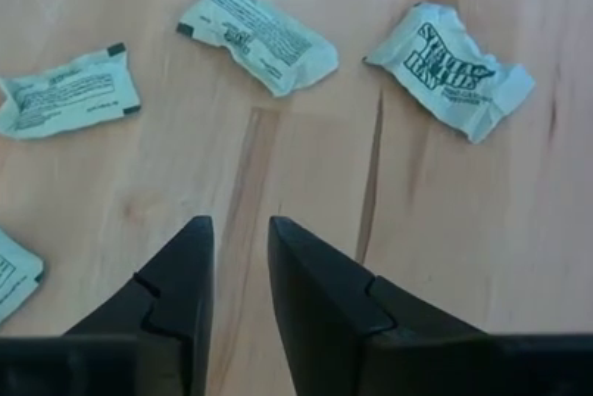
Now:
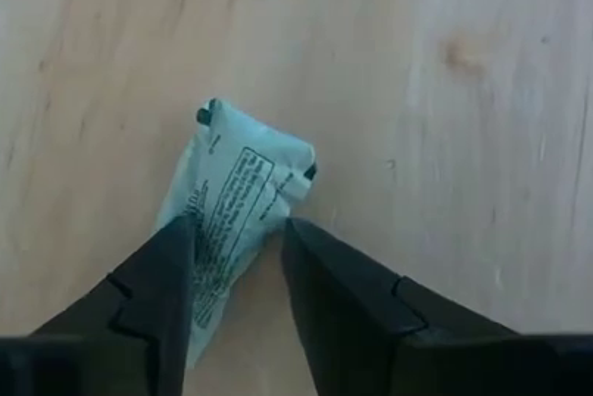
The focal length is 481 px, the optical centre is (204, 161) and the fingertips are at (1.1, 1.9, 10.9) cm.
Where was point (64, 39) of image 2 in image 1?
out of view
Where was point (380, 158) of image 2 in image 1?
[76, 274]
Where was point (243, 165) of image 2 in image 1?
out of view
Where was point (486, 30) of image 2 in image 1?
[150, 195]
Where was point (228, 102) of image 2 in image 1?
out of view
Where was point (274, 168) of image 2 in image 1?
[14, 271]
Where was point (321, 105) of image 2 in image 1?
[48, 235]
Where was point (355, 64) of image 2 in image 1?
[70, 210]
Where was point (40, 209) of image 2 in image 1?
out of view
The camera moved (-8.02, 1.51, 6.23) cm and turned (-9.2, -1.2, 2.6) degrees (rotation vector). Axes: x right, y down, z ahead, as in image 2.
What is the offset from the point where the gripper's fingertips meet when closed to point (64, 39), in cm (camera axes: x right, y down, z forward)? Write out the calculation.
Same point in image 1: out of view, so can't triangulate
Depth by eye ≈ 12.6 cm
Right of the camera = (x − centre x) × depth ÷ focal length = (64 − 204) × 12.6 ÷ 481 = -3.7 cm
Down from the camera = (y − centre y) × depth ÷ focal length = (39 − 161) × 12.6 ÷ 481 = -3.2 cm
From the fingertips = (right, down, depth) − fingertips = (-3.7, -3.2, 12.6) − (1.1, 1.9, 10.9) = (-4.8, -5.1, 1.7) cm
Would closing now pinch that exact spot? no
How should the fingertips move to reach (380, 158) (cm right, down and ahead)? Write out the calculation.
Same point in image 1: (76, 274)
Lens distortion: small
With the camera's turn undone = (76, 274) rotated by (9.2, 1.2, -2.6) degrees = (93, 200)
Parallax in x = 93 − 380 = -287 px
Pixels from centre = 93 − 204 = -111 px
Depth = (focal length × move right − pixels from centre × move ahead) ÷ parallax = (481 × (-8.02) − (-111) × 6.23) ÷ (-287) = (-3857.62 − (-691.53)) ÷ (-287) = -3166.09 ÷ (-287) = 11.0 cm
Right of the camera = (x − centre x) × depth ÷ focal length = (380 − 204) × 11.0 ÷ 481 = 4.0 cm
Down from the camera = (y − centre y) × depth ÷ focal length = (158 − 161) × 11.0 ÷ 481 = -0.1 cm
From the fingertips = (right, down, depth) − fingertips = (4.0, -0.1, 11.0) − (1.1, 1.9, 10.9) = (2.9, -2.0, 0.1) cm
Would closing now pinch that exact spot? maybe
